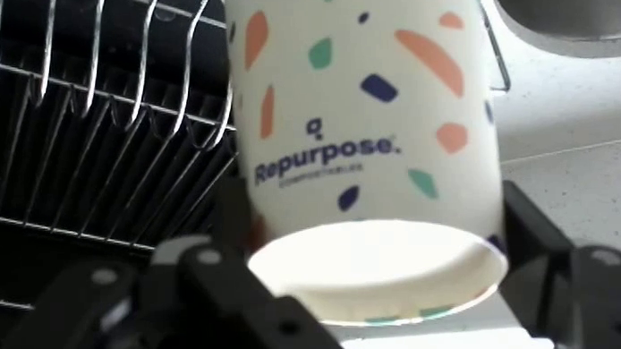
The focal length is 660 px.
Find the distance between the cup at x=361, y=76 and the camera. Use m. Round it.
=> The cup at x=361, y=76 is at a depth of 0.14 meters.
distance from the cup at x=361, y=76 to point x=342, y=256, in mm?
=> From the cup at x=361, y=76 to point x=342, y=256 it is 43 millimeters.
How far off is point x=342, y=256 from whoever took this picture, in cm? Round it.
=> Along the camera's viewing axis, point x=342, y=256 is 16 centimeters out.
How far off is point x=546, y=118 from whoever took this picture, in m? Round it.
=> Point x=546, y=118 has a depth from the camera of 0.60 meters.
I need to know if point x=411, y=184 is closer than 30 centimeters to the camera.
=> yes
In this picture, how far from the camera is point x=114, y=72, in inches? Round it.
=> Point x=114, y=72 sits 16 inches from the camera.
